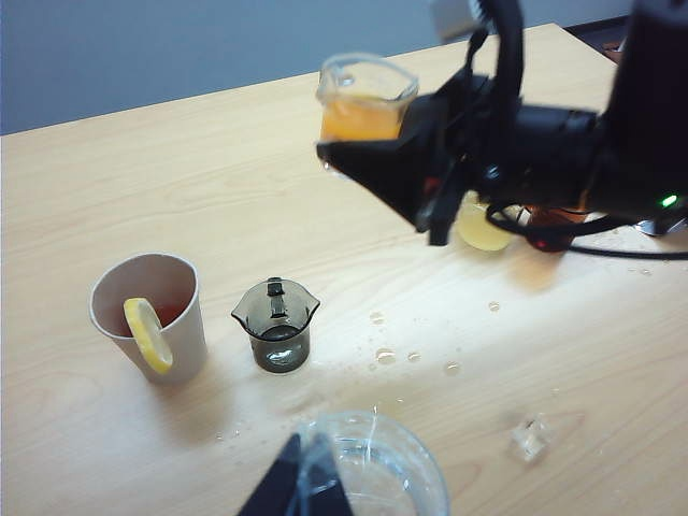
Prompt: Going straight to the bright opaque orange juice at 349,118 from the cup at 161,278, does the wrist move toward the image's left or right side?
Response: right

Prompt: Suppose the bright opaque orange juice at 349,118 and the cup at 161,278 switched positions. On which side of the cup at 161,278 would the bright opaque orange juice at 349,118 then be, left or right?
Response: left

Prompt: To describe the bright opaque orange juice at 349,118 compared to the cup at 161,278 in real life, which word is inaccurate, bigger or smaller?
Response: bigger

Prompt: Held up at the same distance, which would hide a smaller area of the wall behind it, the cup at 161,278 or the bright opaque orange juice at 349,118?
Response: the bright opaque orange juice

